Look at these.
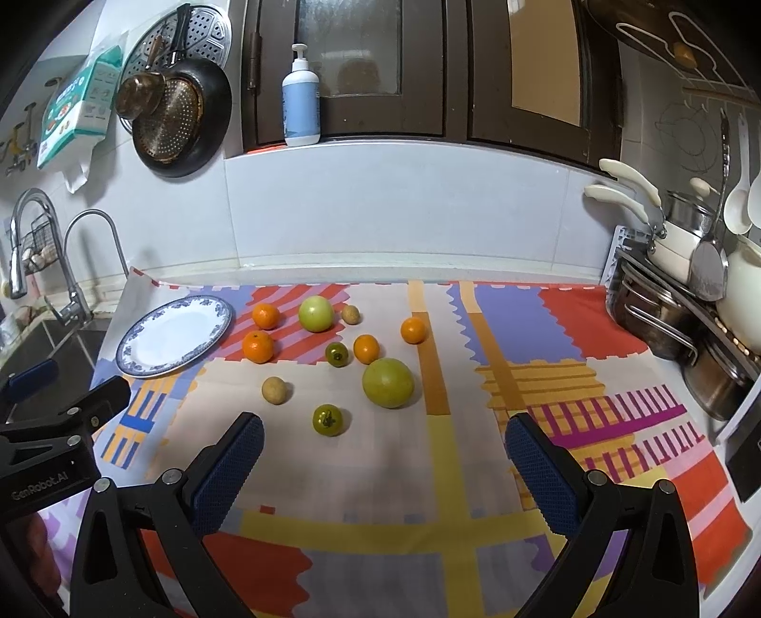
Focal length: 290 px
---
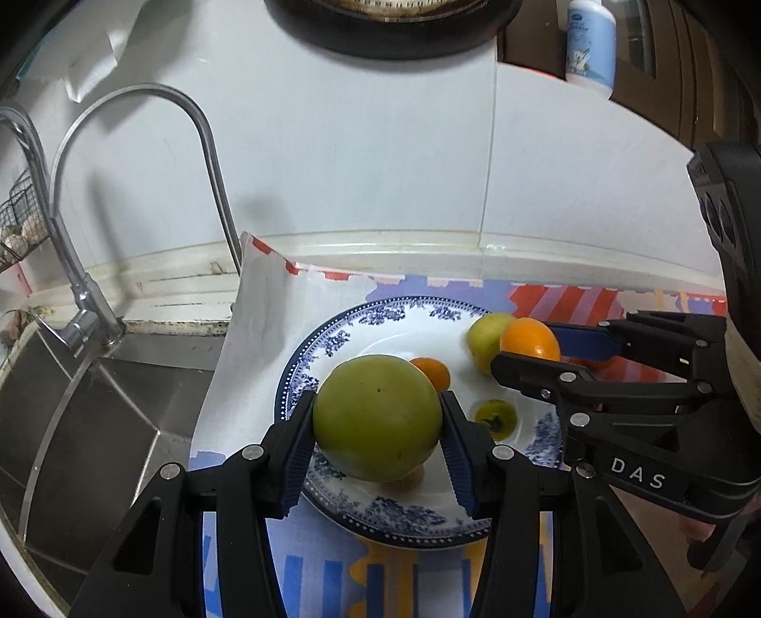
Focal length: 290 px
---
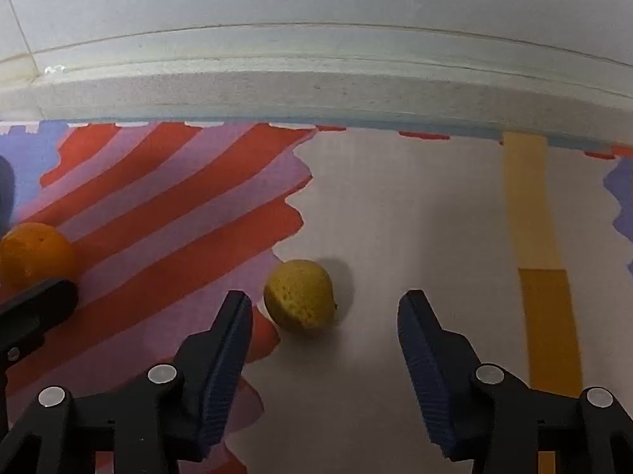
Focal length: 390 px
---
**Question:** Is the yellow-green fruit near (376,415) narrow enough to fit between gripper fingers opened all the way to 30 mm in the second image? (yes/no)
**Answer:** no

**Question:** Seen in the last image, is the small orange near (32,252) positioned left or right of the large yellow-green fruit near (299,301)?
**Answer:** left

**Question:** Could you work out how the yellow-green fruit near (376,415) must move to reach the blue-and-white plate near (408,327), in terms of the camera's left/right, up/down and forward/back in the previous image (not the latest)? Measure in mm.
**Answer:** 28 mm right, 25 mm up, 176 mm forward

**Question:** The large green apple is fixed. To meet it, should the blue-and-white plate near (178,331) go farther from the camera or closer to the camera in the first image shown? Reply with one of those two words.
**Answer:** closer

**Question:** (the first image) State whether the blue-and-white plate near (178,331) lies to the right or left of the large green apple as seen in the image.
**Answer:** left

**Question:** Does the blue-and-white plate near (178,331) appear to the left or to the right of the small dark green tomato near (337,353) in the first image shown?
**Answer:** left

